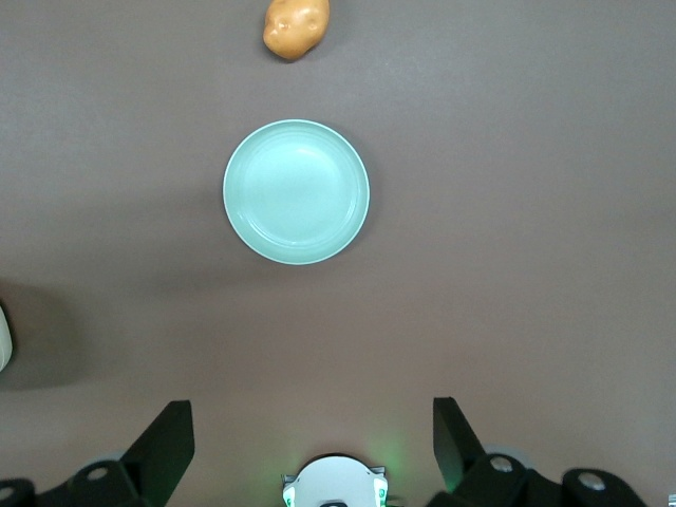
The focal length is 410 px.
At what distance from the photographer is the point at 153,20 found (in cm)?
50.4

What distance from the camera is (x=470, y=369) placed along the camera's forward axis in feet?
2.220

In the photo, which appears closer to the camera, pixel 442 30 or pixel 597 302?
pixel 442 30

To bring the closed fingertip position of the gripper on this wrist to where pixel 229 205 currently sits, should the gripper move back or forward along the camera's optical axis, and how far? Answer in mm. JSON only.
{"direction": "forward", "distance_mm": 402}

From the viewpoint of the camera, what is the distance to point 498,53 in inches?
20.95

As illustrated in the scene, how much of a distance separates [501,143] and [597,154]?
5.67 inches

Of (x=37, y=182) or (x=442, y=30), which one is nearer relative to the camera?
(x=442, y=30)

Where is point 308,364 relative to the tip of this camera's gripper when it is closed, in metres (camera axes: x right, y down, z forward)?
(-0.045, 0.126, 0.505)

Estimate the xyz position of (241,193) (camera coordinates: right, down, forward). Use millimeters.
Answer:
(-139, -83, 559)

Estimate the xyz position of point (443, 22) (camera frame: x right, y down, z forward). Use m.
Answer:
(0.129, -0.298, 0.519)

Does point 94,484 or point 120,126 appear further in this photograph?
point 120,126

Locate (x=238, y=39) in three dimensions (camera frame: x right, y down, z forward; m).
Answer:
(-0.133, -0.274, 0.515)

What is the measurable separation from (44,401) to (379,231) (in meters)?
0.612

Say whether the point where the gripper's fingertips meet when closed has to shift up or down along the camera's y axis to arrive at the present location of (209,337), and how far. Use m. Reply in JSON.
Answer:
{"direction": "down", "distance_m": 0.078}

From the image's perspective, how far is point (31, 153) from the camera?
0.545 metres

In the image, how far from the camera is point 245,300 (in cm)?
62.2

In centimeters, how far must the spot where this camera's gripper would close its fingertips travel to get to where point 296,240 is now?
44.3

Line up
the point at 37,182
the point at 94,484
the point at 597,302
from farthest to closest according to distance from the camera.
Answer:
the point at 597,302, the point at 37,182, the point at 94,484

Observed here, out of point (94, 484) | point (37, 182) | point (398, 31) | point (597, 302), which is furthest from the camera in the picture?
point (597, 302)

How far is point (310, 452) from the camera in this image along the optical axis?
0.715m

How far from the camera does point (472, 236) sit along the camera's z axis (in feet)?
1.991

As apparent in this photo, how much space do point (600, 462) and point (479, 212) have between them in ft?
1.809

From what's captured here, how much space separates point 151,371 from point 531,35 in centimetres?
74.2

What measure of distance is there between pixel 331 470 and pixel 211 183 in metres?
0.517

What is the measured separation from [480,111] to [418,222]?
17.3cm

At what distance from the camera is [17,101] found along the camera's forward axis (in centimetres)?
52.6

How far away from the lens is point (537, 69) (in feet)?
1.772
